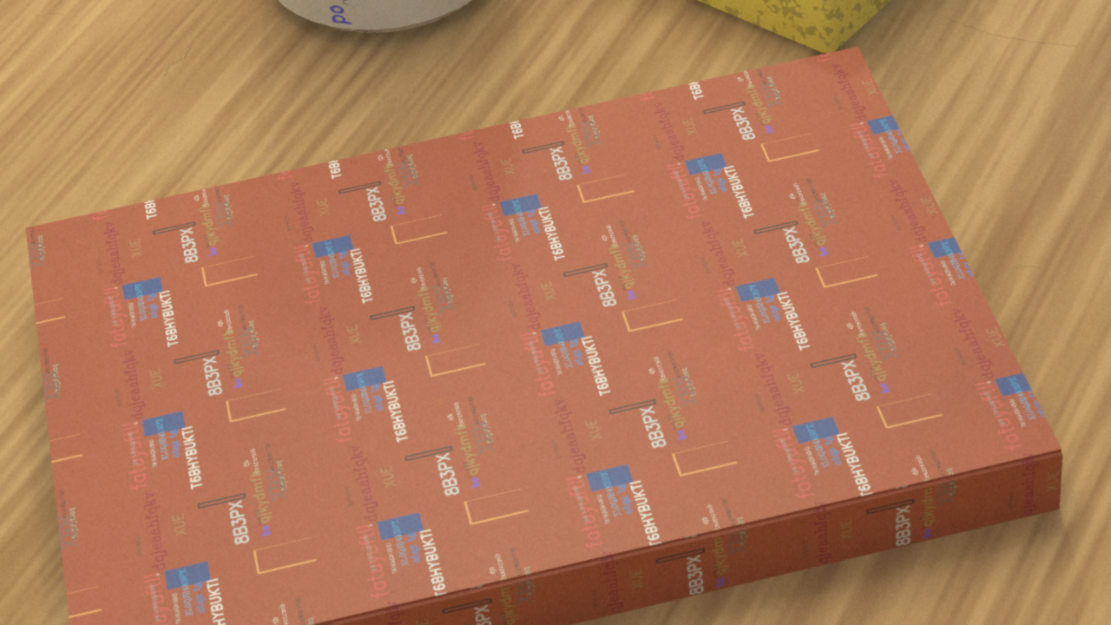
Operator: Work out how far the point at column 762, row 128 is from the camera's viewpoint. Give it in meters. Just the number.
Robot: 0.712
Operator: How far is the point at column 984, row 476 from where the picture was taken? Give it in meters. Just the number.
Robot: 0.617
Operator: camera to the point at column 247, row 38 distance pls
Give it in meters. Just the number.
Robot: 0.797
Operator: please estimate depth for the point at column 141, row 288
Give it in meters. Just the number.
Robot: 0.689
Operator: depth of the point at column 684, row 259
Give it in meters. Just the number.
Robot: 0.677
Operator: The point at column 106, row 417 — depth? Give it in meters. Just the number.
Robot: 0.656
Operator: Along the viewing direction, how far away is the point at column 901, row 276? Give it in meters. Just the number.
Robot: 0.665
